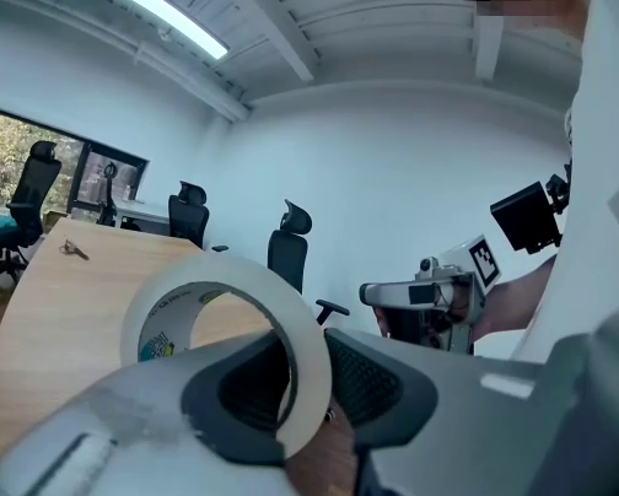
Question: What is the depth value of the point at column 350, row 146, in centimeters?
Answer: Depth: 143cm.

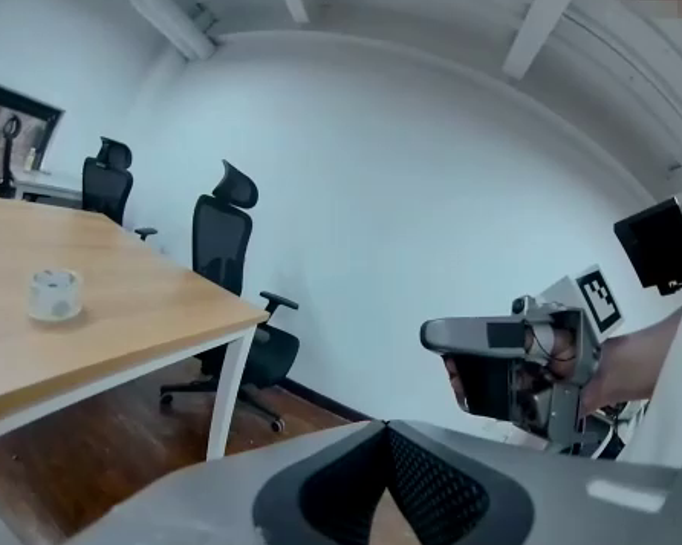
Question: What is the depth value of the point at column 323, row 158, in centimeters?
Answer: Depth: 148cm.

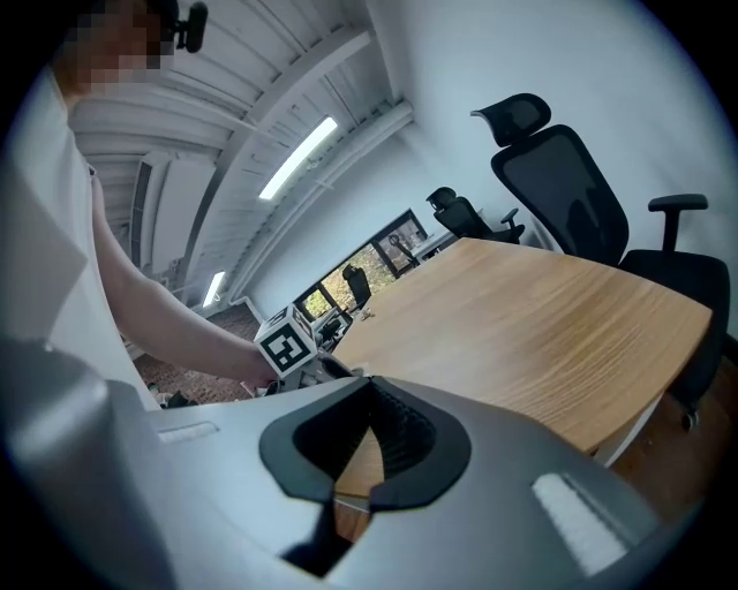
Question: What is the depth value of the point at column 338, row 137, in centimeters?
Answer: Depth: 221cm.

